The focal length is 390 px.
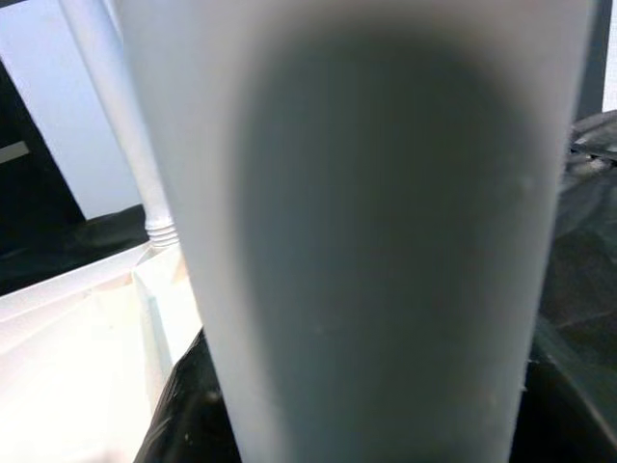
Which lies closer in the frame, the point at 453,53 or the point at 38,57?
the point at 453,53

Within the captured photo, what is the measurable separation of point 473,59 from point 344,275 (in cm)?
2.9

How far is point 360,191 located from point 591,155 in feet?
1.421

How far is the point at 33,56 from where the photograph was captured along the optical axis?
0.450 metres

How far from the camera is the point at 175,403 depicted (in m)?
0.062

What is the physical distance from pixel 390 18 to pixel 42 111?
55.9 centimetres

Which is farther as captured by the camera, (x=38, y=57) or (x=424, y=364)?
(x=38, y=57)

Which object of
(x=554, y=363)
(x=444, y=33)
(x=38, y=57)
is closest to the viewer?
(x=444, y=33)

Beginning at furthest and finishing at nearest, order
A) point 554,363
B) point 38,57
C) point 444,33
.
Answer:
point 38,57 → point 554,363 → point 444,33

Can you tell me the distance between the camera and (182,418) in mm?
61

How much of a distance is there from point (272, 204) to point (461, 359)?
0.035 m

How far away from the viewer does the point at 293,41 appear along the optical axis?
0.042m

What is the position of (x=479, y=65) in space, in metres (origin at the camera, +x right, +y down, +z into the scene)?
(0.019, -0.018, 0.044)

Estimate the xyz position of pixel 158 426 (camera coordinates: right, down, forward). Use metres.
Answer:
(-0.023, 0.031, 0.060)

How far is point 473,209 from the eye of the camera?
0.048 metres

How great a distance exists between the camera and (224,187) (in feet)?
0.161

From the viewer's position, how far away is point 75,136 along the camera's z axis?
0.485 m

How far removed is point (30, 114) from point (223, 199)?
0.553 m

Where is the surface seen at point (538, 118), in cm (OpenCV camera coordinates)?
(3.3, -1.6, 5.5)

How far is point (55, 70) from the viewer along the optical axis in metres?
0.456

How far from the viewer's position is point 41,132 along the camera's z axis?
19.04 inches

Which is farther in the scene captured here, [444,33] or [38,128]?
[38,128]

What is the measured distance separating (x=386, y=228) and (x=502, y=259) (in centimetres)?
2.2
